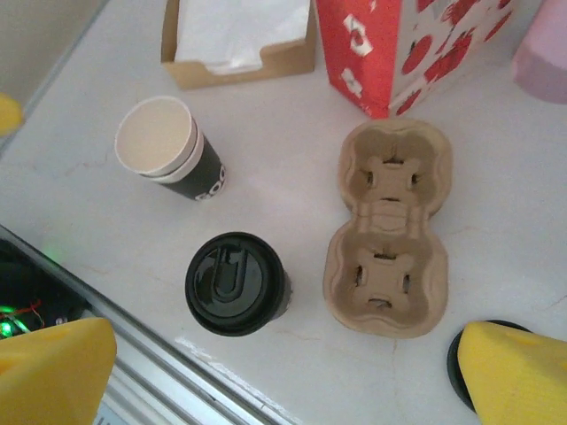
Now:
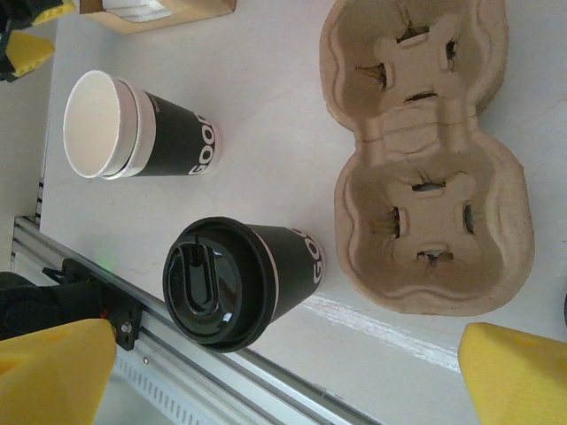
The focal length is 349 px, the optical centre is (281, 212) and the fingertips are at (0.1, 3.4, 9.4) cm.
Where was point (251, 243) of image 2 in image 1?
[275, 258]
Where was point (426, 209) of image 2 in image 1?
[381, 271]
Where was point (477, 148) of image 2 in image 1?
[425, 239]
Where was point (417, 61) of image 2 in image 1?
[393, 178]
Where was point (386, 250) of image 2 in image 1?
[349, 292]
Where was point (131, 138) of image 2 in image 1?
[185, 156]
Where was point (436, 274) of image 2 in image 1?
[384, 312]
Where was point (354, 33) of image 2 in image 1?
[362, 148]
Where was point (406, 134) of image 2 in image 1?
[386, 218]
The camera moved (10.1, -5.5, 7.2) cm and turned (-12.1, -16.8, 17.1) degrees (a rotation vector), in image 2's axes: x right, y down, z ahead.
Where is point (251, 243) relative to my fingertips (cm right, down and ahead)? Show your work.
Same point in image 1: (275, 258)
Lens distortion: small
Corrected for the turn = (275, 258) rotated by (12.1, 16.8, -17.1) degrees = (382, 169)
Parallax in x = 382 − 251 = 131 px
Pixels from centre = 382 − 281 = 101 px
Depth = (focal length × move right − pixels from centre × move ahead) / parallax = (349 × 10.1 − 101 × 7.2) / 131 = (3524.9 − 727.2) / 131 = 2797.7 / 131 = 21.4 cm
Right of the camera = (x − centre x) × depth / focal length = (251 − 281) × 21.4 / 349 = -1.8 cm
Down from the camera = (y − centre y) × depth / focal length = (243 − 212) × 21.4 / 349 = 1.9 cm
Offset = (right, down, depth) − fingertips = (-1.8, 1.9, 21.4) − (0.1, 3.4, 9.4) = (-1.9, -1.5, 12.0) cm
Would the fingertips close on that exact spot? no
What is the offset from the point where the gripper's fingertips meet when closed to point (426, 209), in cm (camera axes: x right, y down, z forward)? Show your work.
Same point in image 1: (381, 271)
Lens distortion: small
Corrected for the turn = (381, 271) rotated by (12.1, 16.8, -17.1) degrees = (508, 147)
Parallax in x = 508 − 426 = 82 px
Pixels from centre = 508 − 281 = 227 px
Depth = (focal length × move right − pixels from centre × move ahead) / parallax = (349 × 10.1 − 227 × 7.2) / 82 = (3524.9 − 1634.4) / 82 = 1890.5 / 82 = 23.1 cm
Right of the camera = (x − centre x) × depth / focal length = (426 − 281) × 23.1 / 349 = 9.6 cm
Down from the camera = (y − centre y) × depth / focal length = (209 − 212) × 23.1 / 349 = -0.2 cm
Offset = (right, down, depth) − fingertips = (9.6, -0.2, 23.1) − (0.1, 3.4, 9.4) = (9.5, -3.6, 13.7) cm
Would the fingertips close on that exact spot? no
